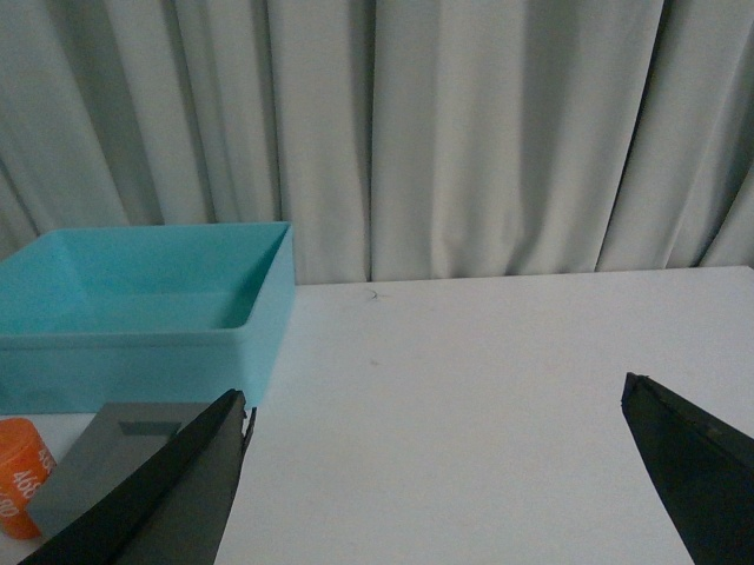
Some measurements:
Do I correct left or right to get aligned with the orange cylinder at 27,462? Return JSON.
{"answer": "left"}

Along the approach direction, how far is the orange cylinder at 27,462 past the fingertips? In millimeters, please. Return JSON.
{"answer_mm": 147}

